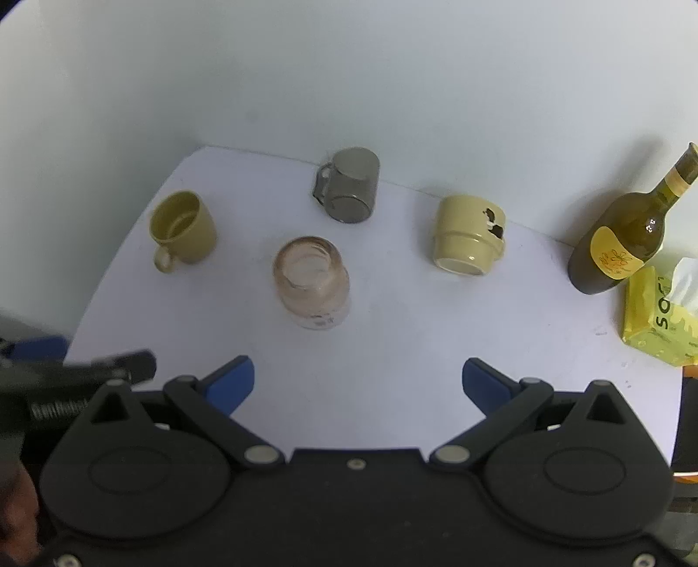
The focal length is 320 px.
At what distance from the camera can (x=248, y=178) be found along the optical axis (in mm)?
485

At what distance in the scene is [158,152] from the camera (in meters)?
0.541

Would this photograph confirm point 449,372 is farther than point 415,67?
Yes

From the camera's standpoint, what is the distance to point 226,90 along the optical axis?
377 mm

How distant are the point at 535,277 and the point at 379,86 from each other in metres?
0.316

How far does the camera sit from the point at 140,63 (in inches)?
12.76

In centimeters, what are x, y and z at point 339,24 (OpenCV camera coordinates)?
(-2.0, -27.8, 26.2)

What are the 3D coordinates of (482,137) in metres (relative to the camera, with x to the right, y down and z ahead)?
(0.146, -0.178, 0.337)

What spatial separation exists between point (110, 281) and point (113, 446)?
0.513m

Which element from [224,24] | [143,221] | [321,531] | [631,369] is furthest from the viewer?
[143,221]

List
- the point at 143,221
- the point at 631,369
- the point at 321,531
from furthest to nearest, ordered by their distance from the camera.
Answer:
the point at 143,221 → the point at 631,369 → the point at 321,531

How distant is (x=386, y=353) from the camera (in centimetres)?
37.1

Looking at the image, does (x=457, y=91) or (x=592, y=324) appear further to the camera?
(x=592, y=324)

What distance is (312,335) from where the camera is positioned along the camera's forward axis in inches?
15.07

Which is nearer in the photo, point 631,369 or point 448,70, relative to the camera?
point 448,70

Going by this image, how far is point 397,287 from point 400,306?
0.025 m

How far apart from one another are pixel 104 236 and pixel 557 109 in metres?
1.083

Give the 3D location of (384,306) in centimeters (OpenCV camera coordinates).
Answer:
(3.1, 2.2, 39.4)

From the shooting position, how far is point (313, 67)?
1.059ft

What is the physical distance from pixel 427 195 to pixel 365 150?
111mm

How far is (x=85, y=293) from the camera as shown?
2.399ft

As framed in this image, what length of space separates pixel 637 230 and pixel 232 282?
0.506 metres

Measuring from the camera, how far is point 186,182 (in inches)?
19.35
